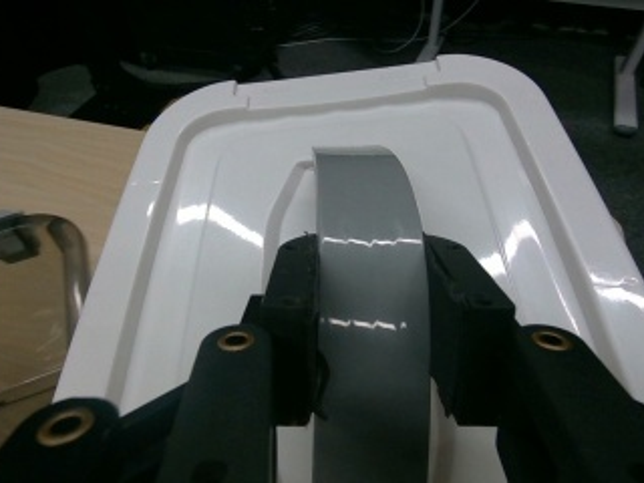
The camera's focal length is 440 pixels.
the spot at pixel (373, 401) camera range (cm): 8
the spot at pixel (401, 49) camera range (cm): 189
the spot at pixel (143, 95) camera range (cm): 166
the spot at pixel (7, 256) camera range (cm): 26
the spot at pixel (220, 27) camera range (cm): 164
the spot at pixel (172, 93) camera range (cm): 169
